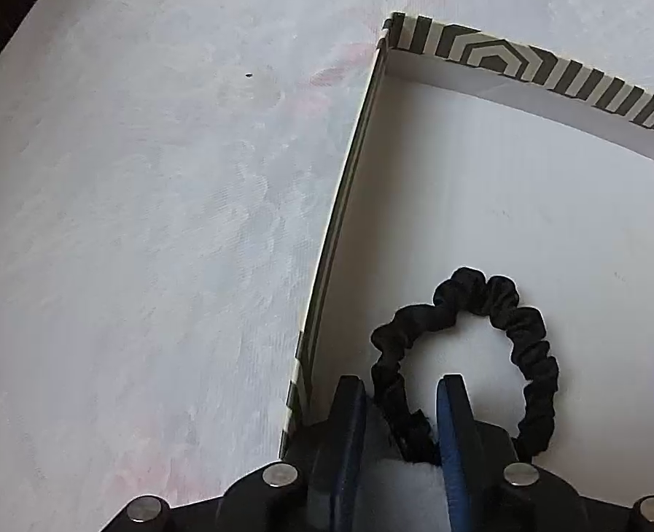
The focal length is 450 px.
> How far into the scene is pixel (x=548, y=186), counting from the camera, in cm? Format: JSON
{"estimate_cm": 16.2}
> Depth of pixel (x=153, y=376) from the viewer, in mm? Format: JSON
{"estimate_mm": 141}
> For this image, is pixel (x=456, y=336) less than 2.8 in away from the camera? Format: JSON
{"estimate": false}
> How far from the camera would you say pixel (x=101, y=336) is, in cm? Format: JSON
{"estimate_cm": 14.5}
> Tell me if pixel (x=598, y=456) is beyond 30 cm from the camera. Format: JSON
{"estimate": false}
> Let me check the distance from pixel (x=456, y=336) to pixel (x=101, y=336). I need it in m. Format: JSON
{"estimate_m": 0.124}
